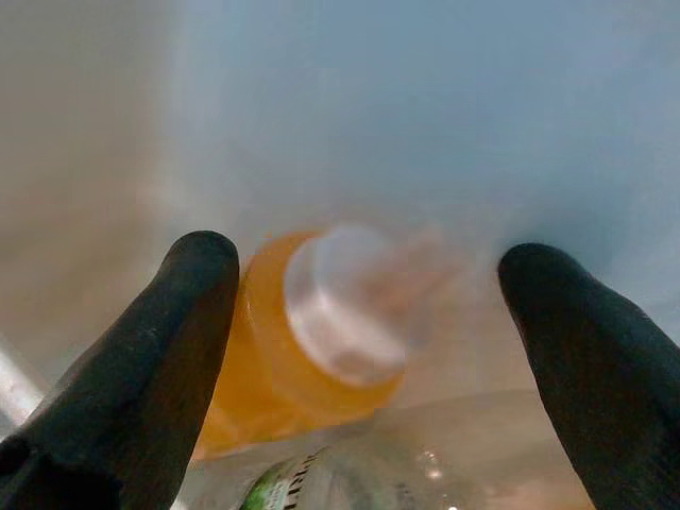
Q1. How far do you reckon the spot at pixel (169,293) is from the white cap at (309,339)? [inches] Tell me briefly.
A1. Looks like 1.4 in.

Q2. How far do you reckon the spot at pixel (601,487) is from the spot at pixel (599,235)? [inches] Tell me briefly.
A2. Looks like 2.1 in.

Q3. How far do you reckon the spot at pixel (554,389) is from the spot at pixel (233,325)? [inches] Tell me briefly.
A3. Looks like 2.6 in.

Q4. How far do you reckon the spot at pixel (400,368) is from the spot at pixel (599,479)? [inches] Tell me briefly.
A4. Looks like 1.7 in.

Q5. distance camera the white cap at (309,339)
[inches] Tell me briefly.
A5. 3.7 in from the camera.

